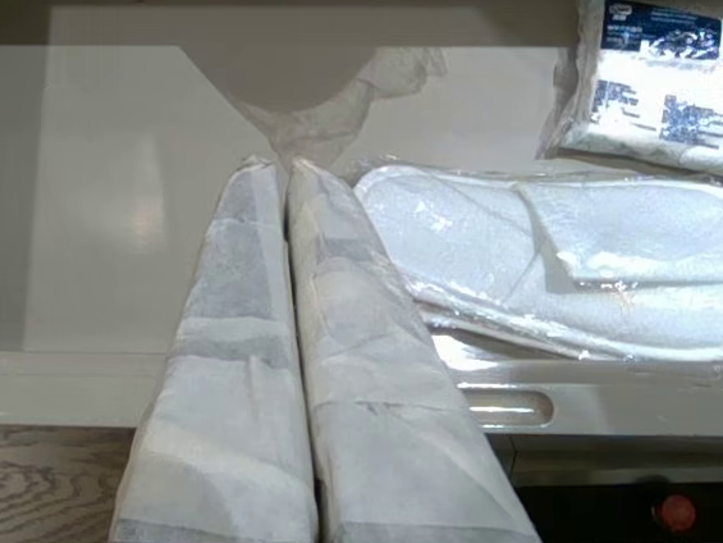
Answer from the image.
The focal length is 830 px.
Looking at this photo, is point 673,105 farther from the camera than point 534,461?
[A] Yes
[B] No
[B]
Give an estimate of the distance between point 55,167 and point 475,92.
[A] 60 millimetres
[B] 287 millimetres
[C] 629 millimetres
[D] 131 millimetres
[B]
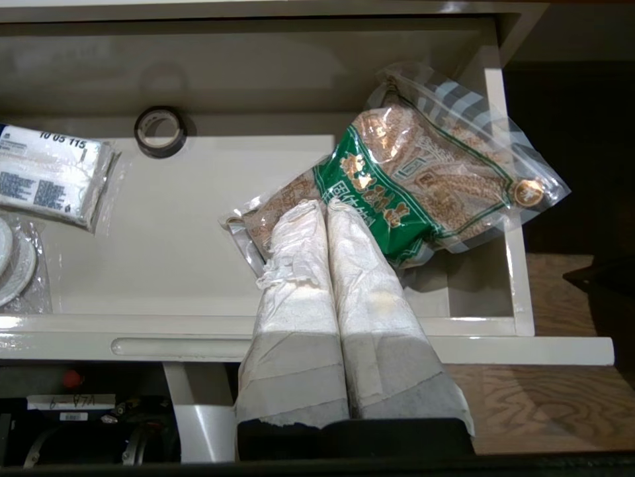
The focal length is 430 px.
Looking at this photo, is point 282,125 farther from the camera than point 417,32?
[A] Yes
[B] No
[A]
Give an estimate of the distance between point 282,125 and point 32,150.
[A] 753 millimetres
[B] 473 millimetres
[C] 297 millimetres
[C]
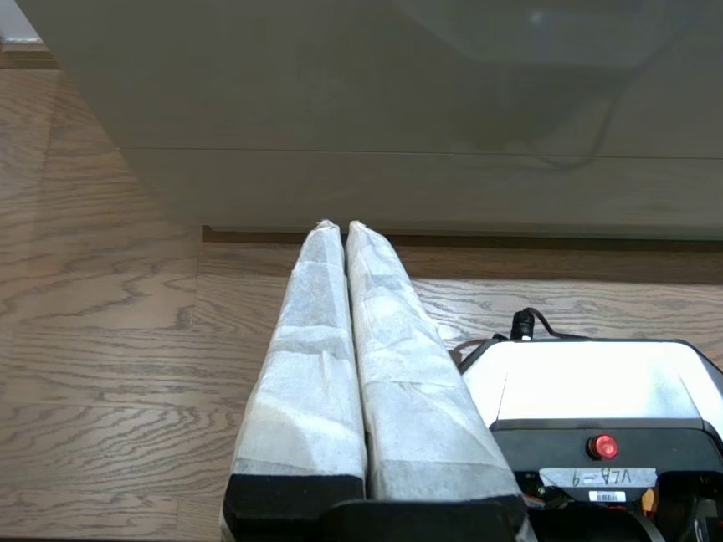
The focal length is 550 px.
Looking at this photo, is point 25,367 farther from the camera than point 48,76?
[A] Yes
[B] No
[B]
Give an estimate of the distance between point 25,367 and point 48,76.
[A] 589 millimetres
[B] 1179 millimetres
[A]
